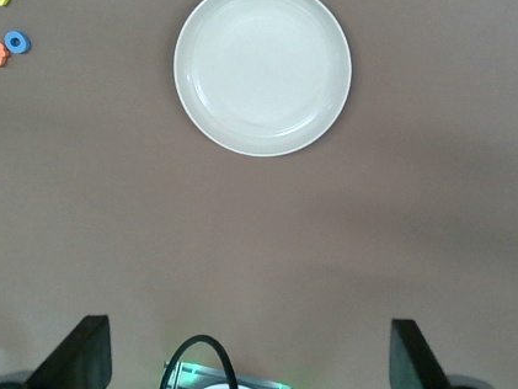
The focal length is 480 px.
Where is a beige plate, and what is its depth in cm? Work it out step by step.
Location: (262, 69)
Opposite edges: (174, 68), (351, 68)
Size in pixels = 351 − 174 = 177 px
Physical size ≈ 19.9 cm
Distance = focal length × physical size / size in pixels = 480 × 19.9 / 177 = 54.0 cm
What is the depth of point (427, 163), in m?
0.59
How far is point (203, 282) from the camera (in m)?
0.65
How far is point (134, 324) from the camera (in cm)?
68.0
